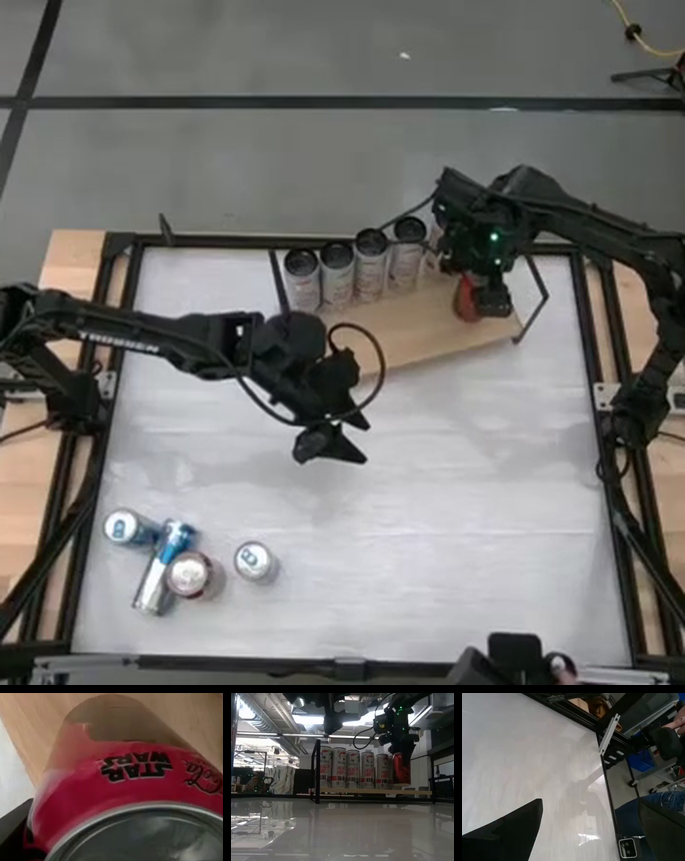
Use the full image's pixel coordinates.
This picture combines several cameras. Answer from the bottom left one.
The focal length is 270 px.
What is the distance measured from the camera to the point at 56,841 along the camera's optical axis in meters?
0.063

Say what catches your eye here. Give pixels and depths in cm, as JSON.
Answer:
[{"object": "red can", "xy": [127, 777], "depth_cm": 6.6}]

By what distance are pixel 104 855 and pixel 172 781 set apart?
2.4cm

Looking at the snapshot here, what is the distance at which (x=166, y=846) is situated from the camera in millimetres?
68

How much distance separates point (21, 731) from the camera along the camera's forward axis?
0.607 feet

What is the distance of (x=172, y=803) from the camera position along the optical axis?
0.205 feet

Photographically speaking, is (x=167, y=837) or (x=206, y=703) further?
(x=206, y=703)

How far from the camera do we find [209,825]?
67 mm

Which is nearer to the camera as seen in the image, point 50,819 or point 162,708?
point 50,819

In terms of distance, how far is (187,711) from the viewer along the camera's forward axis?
18.7cm

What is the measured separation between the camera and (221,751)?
198mm

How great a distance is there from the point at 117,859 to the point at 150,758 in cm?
2.6

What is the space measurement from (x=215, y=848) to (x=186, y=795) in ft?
0.056

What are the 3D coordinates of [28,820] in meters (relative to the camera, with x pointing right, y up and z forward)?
(-0.023, -0.012, 0.076)

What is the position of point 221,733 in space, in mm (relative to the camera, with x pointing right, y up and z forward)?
(77, 30, 195)

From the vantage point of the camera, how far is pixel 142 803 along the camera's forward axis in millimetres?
62

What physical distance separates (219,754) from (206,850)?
0.147 meters
